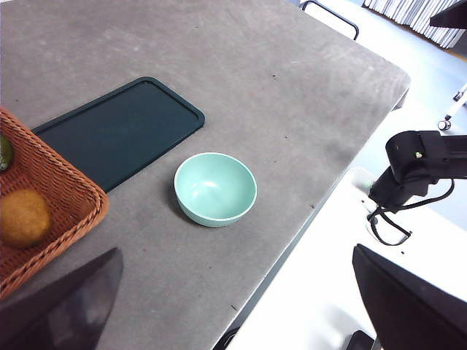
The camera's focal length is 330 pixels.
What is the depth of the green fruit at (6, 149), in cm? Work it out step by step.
Actual size ≈ 4.0 cm
Edges: (6, 138), (6, 168)
Apparent size = 168 − 138 = 30 px
Distance = focal length × actual size ÷ apparent size = 330 × 4.0 ÷ 30 = 44.0 cm
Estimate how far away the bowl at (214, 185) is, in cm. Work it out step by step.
Actual size ≈ 12.0 cm
Edges: (175, 189), (256, 189)
Apparent size = 256 − 175 = 81 px
Distance = focal length × actual size ÷ apparent size = 330 × 12.0 ÷ 81 = 48.9 cm
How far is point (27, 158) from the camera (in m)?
0.451
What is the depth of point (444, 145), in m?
0.481
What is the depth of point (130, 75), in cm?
66.0
